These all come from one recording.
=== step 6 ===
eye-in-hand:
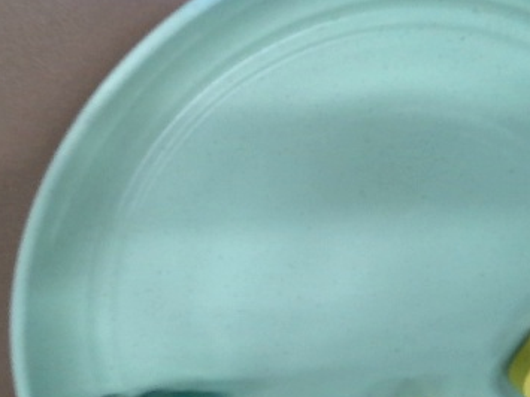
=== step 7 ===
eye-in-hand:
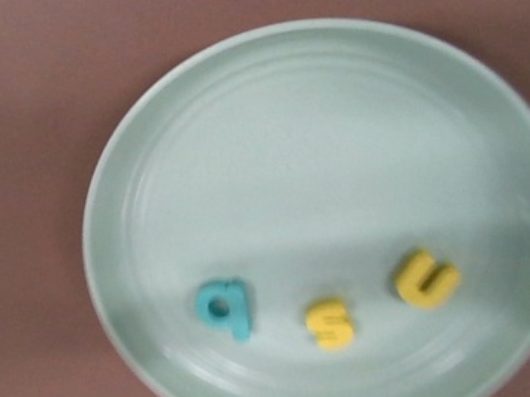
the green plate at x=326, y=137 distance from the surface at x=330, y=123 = 0.7 cm
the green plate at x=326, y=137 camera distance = 24.3 cm
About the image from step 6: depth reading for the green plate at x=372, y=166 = 15.4 cm
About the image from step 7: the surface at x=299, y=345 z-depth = 28.2 cm
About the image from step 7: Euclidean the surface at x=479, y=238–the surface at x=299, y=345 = 9.7 cm
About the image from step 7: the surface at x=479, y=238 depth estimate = 25.6 cm
